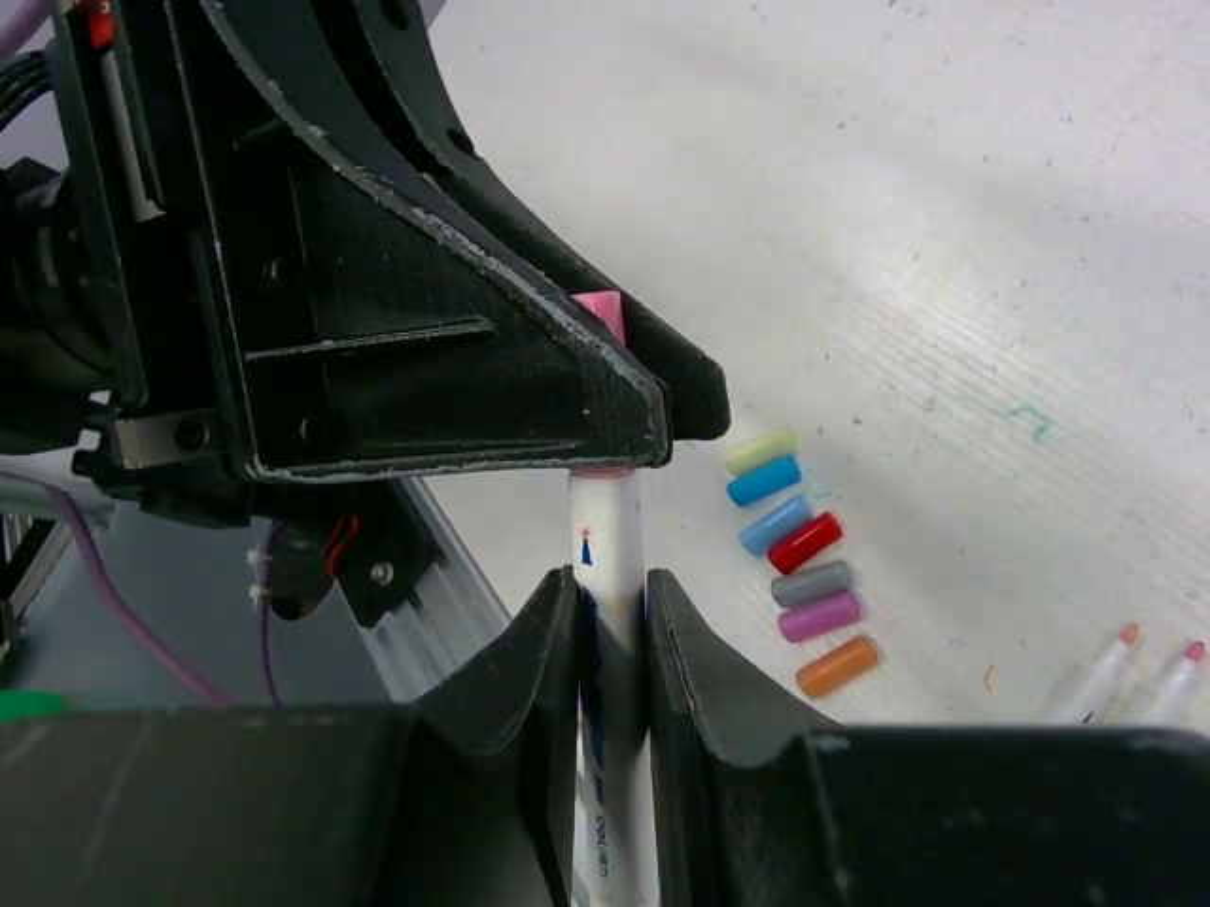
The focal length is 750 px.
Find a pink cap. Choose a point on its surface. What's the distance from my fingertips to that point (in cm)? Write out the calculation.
Where the fingertips would meet: at (612, 554), depth: about 14.9 cm
Pink cap: at (834, 613), depth: about 28.8 cm
Forward = object depth - fingertip depth = 28.8 - 14.9 = 13.9 cm
Right of the fingertips: about 8.5 cm
Down from the fingertips: about 4.0 cm
Distance = sqrt(forward^2 + right^2 + down^2) = sqrt(13.9^2 + 8.5^2 + 4.0^2) = 16.8 cm
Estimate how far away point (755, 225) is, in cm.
35.8
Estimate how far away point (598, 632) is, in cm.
12.7
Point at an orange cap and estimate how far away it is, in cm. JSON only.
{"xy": [851, 660], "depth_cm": 28.0}
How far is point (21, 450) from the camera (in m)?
0.23
